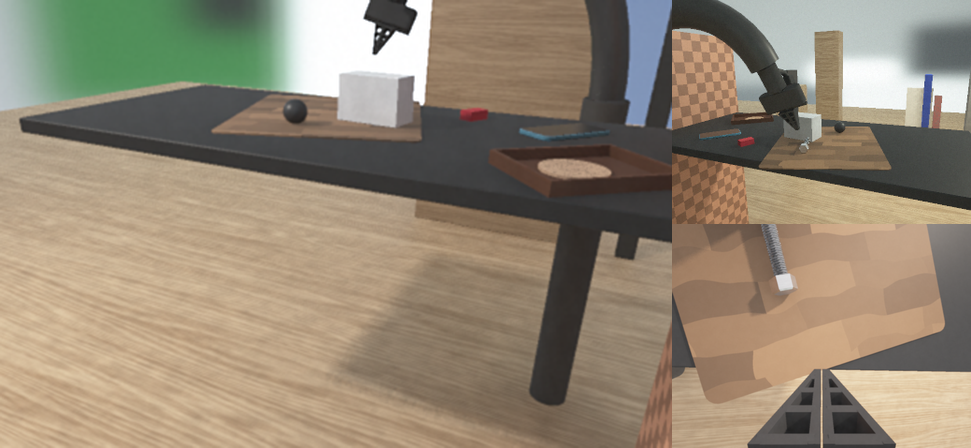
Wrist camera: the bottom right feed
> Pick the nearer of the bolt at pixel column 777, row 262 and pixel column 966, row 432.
the bolt at pixel column 777, row 262
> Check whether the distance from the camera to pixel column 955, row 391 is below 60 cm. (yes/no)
no
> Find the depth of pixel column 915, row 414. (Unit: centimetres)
about 117.8 cm
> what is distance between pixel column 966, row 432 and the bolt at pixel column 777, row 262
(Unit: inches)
about 72.8 in
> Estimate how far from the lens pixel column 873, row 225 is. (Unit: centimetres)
about 22.9 cm
